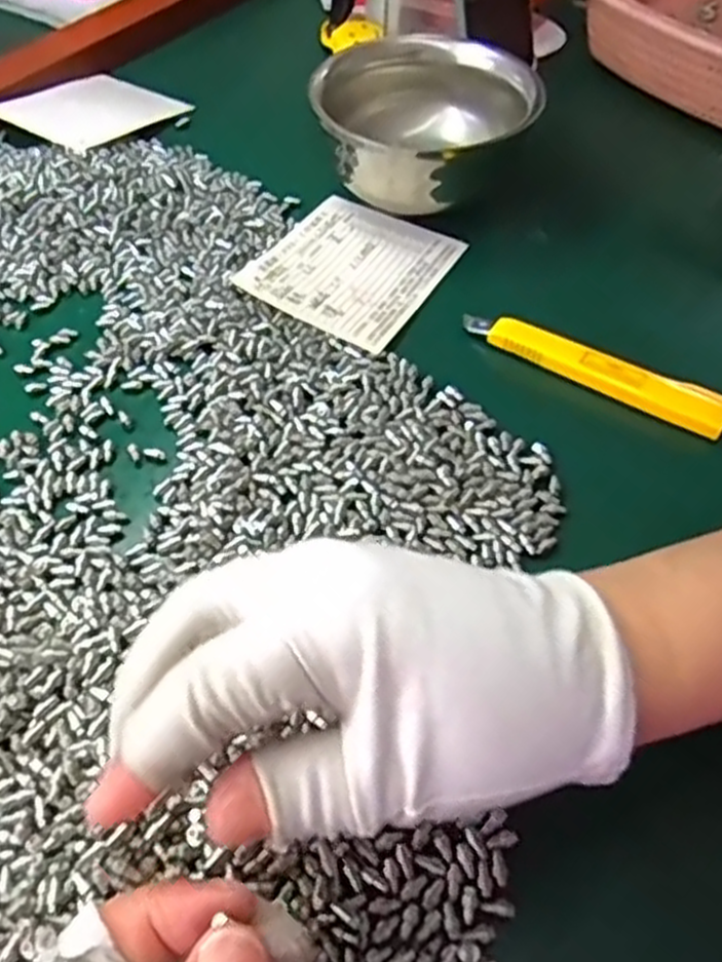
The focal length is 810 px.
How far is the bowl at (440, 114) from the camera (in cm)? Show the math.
Edges: (309, 101), (546, 101)
Physical size ≈ 13.7 cm
Apparent size = 546 − 309 = 237 px
Distance = focal length × physical size ÷ apparent size = 810 × 13.7 ÷ 237 = 46.8 cm
